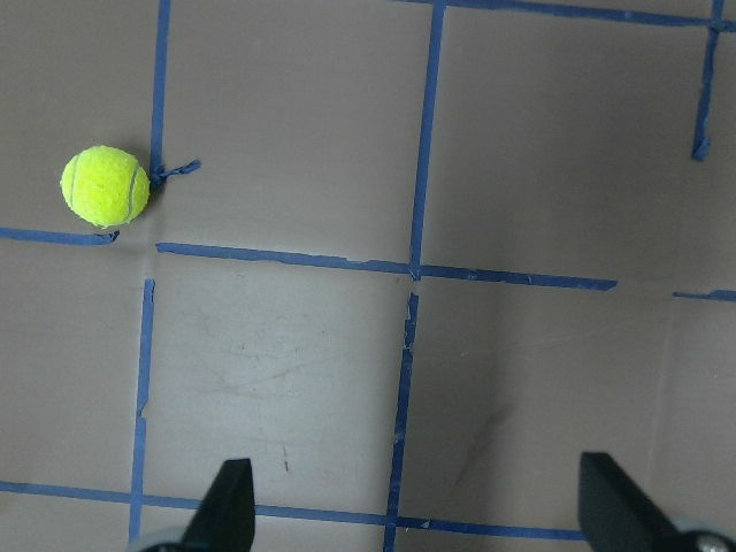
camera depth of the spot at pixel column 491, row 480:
50.0 centimeters
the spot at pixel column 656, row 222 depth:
48.2 centimeters
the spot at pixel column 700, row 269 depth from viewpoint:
48.5 centimeters
